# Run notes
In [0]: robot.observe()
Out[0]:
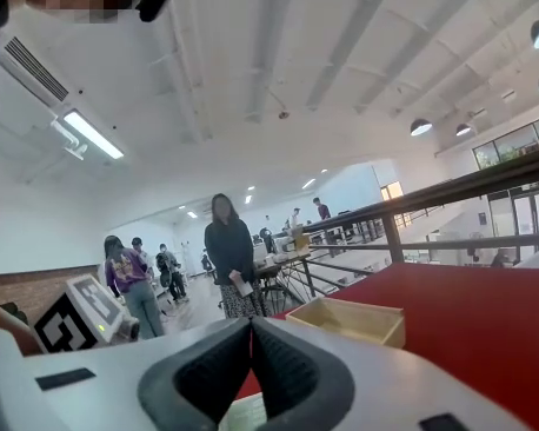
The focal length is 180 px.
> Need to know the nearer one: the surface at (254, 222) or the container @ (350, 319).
The container @ (350, 319)
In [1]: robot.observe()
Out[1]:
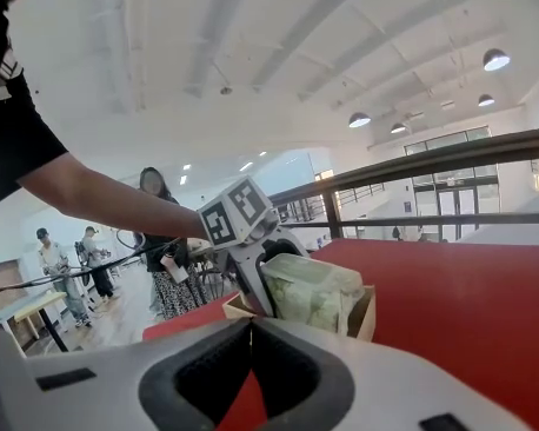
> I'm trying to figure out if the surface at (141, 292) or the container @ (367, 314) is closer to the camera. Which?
The container @ (367, 314)
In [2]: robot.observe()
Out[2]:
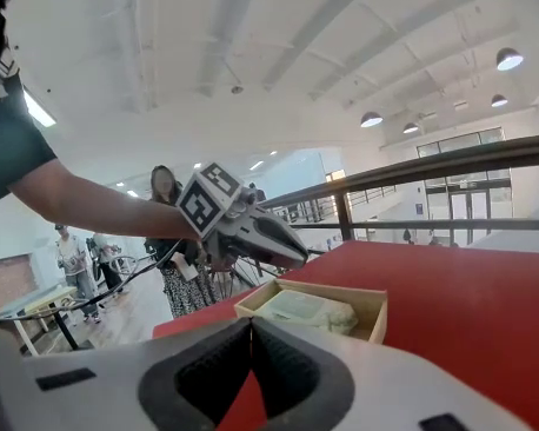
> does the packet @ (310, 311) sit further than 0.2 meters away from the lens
Yes
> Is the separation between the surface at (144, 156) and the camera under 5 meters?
Yes
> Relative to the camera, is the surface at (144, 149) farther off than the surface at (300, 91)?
No
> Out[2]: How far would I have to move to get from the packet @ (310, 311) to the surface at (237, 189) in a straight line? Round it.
About 0.2 meters
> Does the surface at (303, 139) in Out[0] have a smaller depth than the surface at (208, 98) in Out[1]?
No
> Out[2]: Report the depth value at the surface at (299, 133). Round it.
About 4.6 meters
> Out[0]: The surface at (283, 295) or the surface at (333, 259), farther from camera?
The surface at (333, 259)
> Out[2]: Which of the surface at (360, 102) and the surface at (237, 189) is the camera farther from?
The surface at (360, 102)
